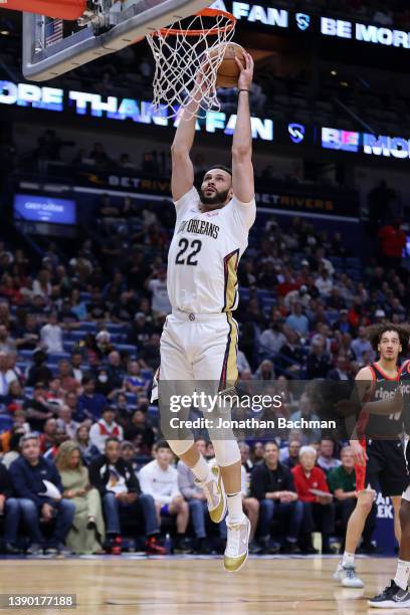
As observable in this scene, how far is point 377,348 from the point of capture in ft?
29.9

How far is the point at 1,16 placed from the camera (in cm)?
2159

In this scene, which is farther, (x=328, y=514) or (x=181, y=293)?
(x=328, y=514)

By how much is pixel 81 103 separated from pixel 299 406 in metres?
8.12

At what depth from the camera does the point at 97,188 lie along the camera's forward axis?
23.8 m

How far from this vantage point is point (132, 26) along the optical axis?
21.2 ft

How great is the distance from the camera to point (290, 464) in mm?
14141

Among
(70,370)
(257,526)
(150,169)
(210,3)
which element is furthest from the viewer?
(150,169)

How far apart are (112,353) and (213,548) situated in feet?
14.6

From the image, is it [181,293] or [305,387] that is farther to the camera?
[305,387]

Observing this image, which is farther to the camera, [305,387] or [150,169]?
[150,169]

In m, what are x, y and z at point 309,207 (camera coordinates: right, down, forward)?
(2.52, -2.43, 26.66)

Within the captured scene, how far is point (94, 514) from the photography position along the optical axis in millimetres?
12445

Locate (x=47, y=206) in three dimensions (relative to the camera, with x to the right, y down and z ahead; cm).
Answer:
(-328, -210, 2289)

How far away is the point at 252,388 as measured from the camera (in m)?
16.8

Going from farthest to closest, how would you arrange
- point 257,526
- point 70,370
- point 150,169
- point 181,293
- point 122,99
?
point 150,169 > point 122,99 > point 70,370 > point 257,526 > point 181,293

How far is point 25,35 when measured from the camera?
24.3ft

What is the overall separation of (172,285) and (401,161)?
20.7 meters

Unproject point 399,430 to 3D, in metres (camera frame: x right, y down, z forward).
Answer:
(1.58, 1.00, 8.95)

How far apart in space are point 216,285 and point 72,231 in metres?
16.4

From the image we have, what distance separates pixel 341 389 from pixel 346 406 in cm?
621

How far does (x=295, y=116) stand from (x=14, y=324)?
8604 millimetres

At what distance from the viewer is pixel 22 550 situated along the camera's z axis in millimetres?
12289
